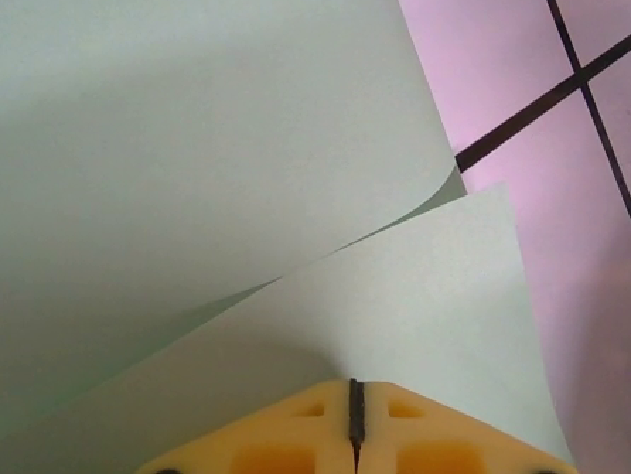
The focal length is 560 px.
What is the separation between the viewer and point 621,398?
0.142 meters

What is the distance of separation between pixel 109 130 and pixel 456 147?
69 millimetres

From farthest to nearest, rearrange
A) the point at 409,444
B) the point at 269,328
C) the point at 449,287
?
the point at 449,287, the point at 269,328, the point at 409,444

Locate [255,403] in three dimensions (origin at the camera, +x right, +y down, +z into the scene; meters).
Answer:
(-0.009, 0.026, 0.090)

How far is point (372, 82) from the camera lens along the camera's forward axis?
0.346ft

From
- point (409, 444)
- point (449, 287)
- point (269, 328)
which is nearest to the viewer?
point (409, 444)

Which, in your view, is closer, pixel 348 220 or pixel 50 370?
pixel 50 370

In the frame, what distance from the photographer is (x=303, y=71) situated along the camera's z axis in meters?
0.098

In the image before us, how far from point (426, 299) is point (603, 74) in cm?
8.9

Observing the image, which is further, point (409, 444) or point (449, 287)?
point (449, 287)

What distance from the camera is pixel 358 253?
0.101 metres

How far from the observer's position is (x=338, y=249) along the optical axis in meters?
0.099

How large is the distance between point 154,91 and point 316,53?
0.100 ft

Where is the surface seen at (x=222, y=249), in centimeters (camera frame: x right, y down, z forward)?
(-1.4, 0.2, 8.8)

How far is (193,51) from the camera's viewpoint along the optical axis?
0.288ft

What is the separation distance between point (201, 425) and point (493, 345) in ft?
0.207

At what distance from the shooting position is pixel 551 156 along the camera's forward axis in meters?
0.132

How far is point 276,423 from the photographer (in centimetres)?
7.7

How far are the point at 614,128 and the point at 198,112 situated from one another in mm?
118

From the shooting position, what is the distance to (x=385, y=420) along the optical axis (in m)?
0.077

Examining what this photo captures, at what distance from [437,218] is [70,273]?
6.8 centimetres

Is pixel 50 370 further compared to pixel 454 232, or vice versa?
pixel 454 232

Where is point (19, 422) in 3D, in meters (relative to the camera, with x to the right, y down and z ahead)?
(-0.037, 0.023, 0.074)
